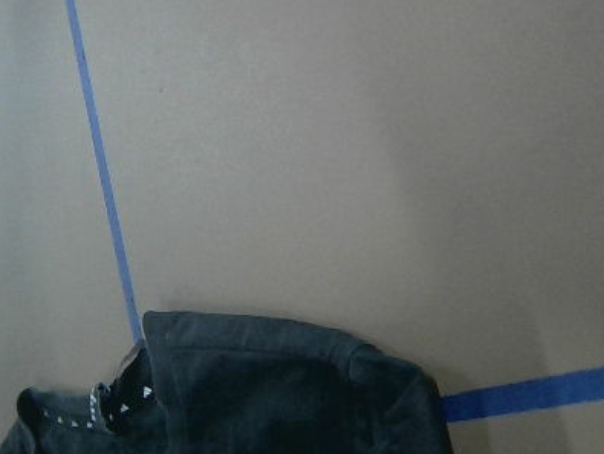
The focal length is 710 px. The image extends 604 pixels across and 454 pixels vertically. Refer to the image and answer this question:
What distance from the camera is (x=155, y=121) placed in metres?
0.39

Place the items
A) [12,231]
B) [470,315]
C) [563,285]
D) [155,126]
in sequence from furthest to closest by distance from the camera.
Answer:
1. [12,231]
2. [155,126]
3. [470,315]
4. [563,285]

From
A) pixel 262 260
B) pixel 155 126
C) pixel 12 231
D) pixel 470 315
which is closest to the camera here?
pixel 470 315

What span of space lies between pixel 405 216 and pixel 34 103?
332 mm

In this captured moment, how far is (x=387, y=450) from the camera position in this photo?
0.27 meters

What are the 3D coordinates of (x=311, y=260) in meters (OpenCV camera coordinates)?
(0.004, 0.014, 0.305)

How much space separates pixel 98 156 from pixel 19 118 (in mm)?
121

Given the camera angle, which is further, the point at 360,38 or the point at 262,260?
the point at 262,260

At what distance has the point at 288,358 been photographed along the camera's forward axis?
1.030 ft

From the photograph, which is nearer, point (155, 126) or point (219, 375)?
point (219, 375)

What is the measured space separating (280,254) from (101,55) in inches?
7.55

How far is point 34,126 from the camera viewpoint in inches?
19.68

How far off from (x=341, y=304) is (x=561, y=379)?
98 millimetres

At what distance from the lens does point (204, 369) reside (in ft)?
1.15

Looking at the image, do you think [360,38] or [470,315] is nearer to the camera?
[470,315]

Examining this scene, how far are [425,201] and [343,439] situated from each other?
106 millimetres

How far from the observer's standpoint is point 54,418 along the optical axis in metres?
0.49

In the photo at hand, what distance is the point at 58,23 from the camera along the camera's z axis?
465mm

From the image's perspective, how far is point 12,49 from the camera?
1.702ft

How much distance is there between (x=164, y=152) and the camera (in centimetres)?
38.3

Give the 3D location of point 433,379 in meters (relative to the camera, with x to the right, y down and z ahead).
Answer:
(0.048, 0.056, 0.261)

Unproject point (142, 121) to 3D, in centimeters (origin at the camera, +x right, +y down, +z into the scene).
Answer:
(-8.8, -5.9, 39.6)

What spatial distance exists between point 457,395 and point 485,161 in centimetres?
8.5
